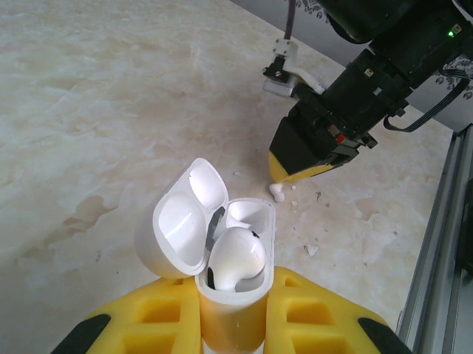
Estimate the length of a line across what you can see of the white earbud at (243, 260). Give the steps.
Actual span ≈ 1.4 cm
Endpoints: (210, 257), (265, 262)
Span in pixels = √((265 - 210)² + (262 - 257)²) = 55 px
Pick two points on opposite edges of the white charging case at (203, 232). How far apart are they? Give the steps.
Actual span ≈ 3.6 cm
Endpoints: (157, 201), (272, 278)
Span in pixels = √((272 - 157)² + (278 - 201)²) = 138 px
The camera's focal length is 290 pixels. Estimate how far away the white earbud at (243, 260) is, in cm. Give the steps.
Distance from the camera = focal length × actual span / span in pixels = 290 × 1.4 / 55 = 7.4 cm
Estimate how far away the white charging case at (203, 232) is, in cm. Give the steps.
Distance from the camera = focal length × actual span / span in pixels = 290 × 3.6 / 138 = 7.6 cm
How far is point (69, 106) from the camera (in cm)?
33.7
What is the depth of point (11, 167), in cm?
26.8
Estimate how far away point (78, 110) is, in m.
0.337
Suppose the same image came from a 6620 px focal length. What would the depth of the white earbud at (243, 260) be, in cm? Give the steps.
Distance from the camera = focal length × actual span / span in pixels = 6620 × 1.4 / 55 = 168.5 cm
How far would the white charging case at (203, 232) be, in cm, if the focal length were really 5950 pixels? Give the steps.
Distance from the camera = focal length × actual span / span in pixels = 5950 × 3.6 / 138 = 155.2 cm
